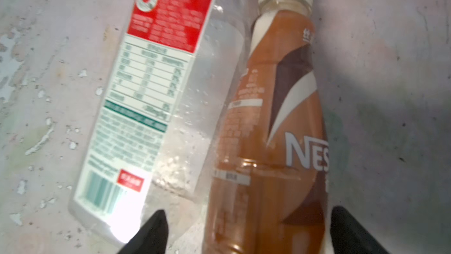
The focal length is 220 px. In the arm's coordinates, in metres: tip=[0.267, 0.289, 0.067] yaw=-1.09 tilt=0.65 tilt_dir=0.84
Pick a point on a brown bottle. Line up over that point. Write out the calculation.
Brown bottle: pixel (266, 213)
Spot straight below the gripper: (244, 220)
Gap right in the picture ≈ 0.011 m
Gap up in the picture ≈ 0.007 m
Picture right, in the arm's axes = (cos(yaw), sin(yaw)) = (cos(-1.09), sin(-1.09)) = (0.462, -0.887)
Picture up, in the arm's axes = (-sin(yaw), cos(yaw)) = (0.887, 0.462)
Move = gap right × picture right + gap up × picture up = 0.011 × (0.462, -0.887) + 0.007 × (0.887, 0.462) = (0.011, -0.007) m
Goal = tip + move = (0.267, 0.289) + (0.011, -0.007) = (0.278, 0.282) m
Distance to move = √(0.011² + (-0.007)²) = 0.013 m
Lined up before moving (within 0.02 m)? 0.013 < 0.02, so yes
